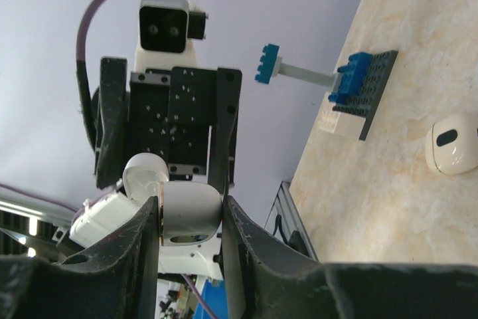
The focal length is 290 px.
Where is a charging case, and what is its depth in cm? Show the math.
Pixel: (454, 141)
Edge pixels: (453, 115), (453, 175)
Span in pixels = 175 - 115 = 60 px
Real span ≈ 5.2 cm
Depth = focal length * real span / span in pixels = 290 * 5.2 / 60 = 25.1 cm
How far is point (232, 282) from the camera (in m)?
0.11
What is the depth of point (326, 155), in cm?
54.0
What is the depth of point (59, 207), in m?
0.88
